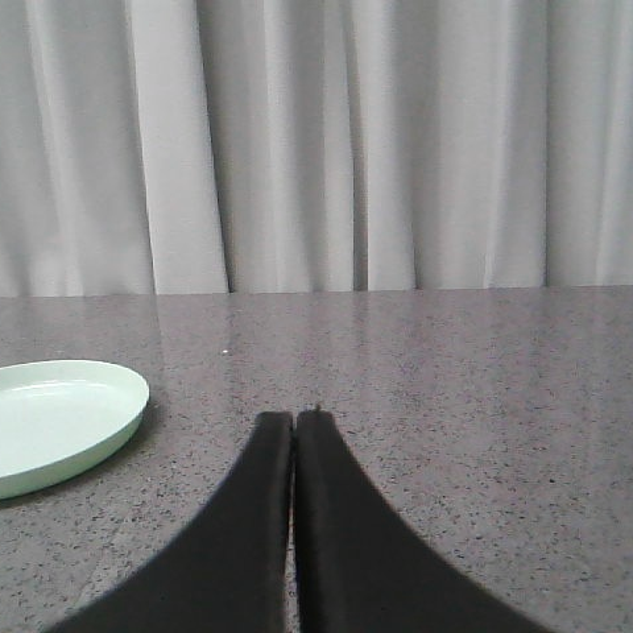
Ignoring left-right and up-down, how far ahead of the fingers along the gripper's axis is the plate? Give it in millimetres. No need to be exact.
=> About 288 mm.
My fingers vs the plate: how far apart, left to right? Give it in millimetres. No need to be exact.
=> Left by 194 mm.
